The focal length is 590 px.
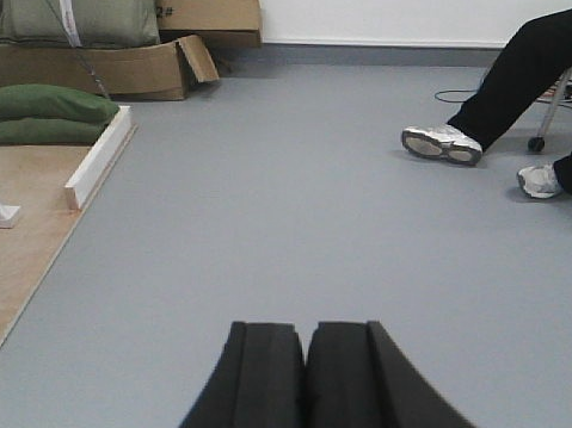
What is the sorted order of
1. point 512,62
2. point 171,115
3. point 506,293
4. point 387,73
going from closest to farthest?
point 506,293 < point 512,62 < point 171,115 < point 387,73

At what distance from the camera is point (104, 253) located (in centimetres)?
168.6

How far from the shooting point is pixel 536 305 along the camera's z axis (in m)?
1.500

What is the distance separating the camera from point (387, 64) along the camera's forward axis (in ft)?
10.278

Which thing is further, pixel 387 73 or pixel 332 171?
pixel 387 73

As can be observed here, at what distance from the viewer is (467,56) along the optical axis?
3.077m

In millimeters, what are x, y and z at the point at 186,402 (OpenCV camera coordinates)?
(-203, 389, 1231)

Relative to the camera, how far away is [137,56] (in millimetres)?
2529

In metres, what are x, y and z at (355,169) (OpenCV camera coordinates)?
(0.251, -0.161, 2.130)

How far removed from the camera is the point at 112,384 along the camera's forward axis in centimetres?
128.0

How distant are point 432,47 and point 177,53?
1335 millimetres

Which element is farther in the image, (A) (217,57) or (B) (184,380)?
(A) (217,57)

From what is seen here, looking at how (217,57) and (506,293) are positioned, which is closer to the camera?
(506,293)

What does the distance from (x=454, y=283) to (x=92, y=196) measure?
1164mm

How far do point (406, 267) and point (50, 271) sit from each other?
0.965 m

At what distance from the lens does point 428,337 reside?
139.9 cm

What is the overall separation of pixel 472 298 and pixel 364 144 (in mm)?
942

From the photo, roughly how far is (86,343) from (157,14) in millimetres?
1831

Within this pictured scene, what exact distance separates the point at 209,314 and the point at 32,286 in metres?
0.465

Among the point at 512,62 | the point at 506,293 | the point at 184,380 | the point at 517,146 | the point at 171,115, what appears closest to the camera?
the point at 184,380

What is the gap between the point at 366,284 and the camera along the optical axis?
5.153ft

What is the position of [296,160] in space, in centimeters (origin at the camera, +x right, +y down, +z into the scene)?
(4.0, -20.0, 219.0)

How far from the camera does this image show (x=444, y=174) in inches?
82.75
